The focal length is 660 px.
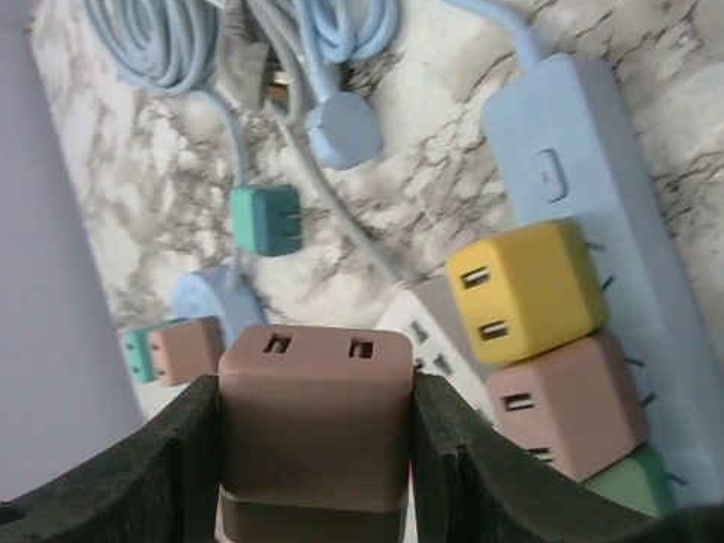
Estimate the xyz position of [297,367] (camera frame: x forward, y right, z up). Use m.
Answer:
(0.128, -0.013, -0.019)

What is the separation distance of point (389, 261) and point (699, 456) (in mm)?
183

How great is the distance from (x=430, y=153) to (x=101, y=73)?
17.12 inches

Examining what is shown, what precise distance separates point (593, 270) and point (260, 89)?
0.201 meters

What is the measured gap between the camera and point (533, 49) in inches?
9.69

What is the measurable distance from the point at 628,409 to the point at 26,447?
681 mm

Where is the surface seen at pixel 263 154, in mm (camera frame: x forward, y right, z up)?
(432, -65, 76)

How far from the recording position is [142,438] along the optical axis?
10.1 centimetres

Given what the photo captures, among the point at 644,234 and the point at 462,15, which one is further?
the point at 462,15

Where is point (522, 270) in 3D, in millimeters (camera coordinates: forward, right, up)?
(206, 50, 0)

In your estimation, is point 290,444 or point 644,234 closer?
point 290,444

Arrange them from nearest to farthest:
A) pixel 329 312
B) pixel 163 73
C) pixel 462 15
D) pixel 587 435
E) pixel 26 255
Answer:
pixel 587 435 → pixel 462 15 → pixel 329 312 → pixel 163 73 → pixel 26 255

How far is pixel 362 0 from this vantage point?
0.317 metres

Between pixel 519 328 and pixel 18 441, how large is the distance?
0.674m

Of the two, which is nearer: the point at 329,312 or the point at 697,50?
the point at 697,50

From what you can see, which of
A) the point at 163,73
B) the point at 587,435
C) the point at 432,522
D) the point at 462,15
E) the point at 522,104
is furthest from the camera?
the point at 163,73

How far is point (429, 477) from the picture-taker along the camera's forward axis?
0.114 m

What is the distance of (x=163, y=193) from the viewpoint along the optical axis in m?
0.565

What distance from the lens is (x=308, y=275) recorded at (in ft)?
1.370

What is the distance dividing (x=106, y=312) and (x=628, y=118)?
0.689 metres

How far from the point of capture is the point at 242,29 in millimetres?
356

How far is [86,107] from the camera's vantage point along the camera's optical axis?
672 mm

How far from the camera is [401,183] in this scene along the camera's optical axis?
1.102 ft
